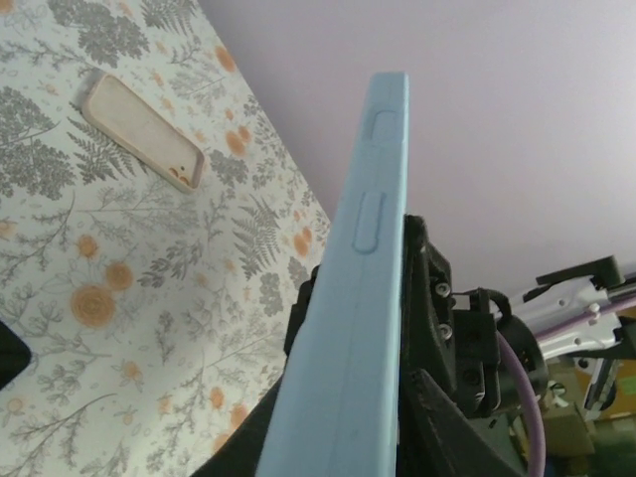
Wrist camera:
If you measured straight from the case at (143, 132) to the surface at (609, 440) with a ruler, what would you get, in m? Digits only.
4.451

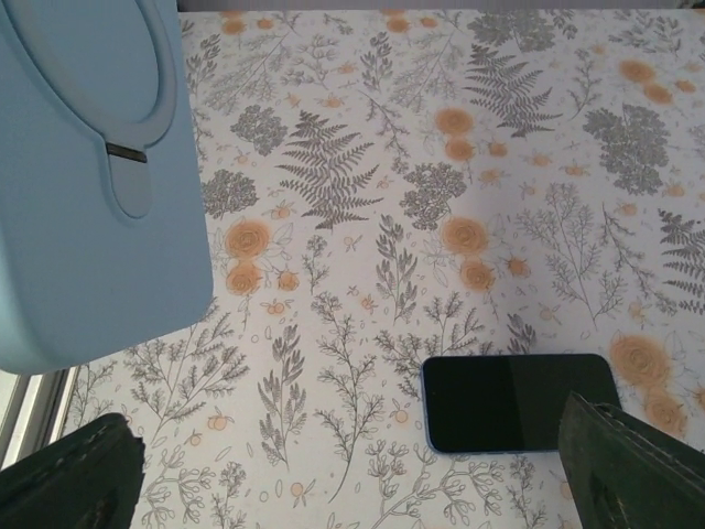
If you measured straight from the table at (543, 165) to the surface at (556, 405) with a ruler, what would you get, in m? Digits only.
0.244

